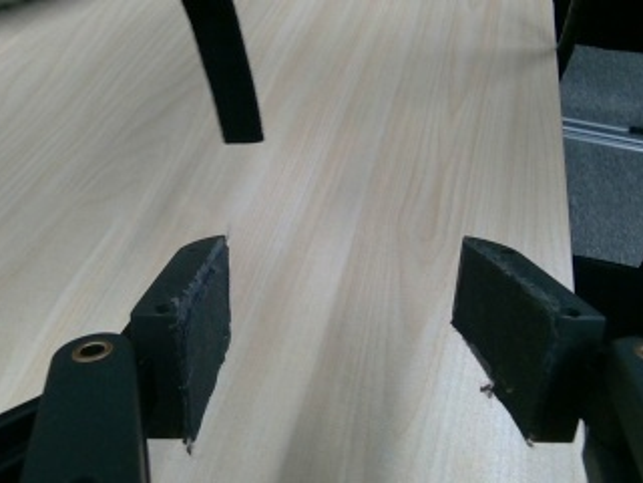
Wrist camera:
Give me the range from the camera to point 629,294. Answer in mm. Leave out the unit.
414

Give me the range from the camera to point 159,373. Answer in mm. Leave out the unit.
72

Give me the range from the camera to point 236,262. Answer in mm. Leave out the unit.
213

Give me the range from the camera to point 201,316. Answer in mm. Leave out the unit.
83

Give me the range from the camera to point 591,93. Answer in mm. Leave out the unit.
1434

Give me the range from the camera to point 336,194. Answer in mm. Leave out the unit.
242

